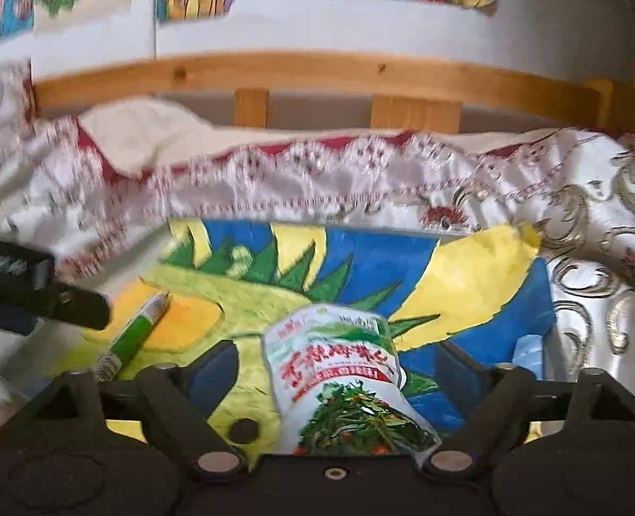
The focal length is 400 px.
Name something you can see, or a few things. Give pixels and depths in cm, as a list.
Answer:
- painted sheet (465,268): 30.4 cm
- green stick (135,337): 27.5 cm

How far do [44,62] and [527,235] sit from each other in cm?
85.3

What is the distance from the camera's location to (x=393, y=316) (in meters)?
0.289

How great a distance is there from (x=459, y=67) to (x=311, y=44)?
21.7cm

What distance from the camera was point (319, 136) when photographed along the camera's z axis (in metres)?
0.449

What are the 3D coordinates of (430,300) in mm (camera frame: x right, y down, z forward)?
(87, 33, 298)

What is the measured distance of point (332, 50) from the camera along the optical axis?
1.565ft

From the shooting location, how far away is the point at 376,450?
0.529ft

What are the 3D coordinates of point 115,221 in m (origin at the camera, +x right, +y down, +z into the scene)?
(-0.259, -0.046, 0.462)

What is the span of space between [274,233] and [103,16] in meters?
0.548

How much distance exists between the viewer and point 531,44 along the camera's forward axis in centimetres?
46.0

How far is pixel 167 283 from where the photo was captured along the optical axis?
0.353 m

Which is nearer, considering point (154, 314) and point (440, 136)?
point (154, 314)

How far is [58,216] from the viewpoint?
0.438 metres

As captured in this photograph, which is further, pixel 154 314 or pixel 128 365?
pixel 154 314

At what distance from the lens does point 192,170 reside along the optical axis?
471mm

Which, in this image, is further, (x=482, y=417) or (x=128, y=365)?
(x=128, y=365)

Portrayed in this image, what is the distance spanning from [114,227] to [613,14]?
0.783 meters
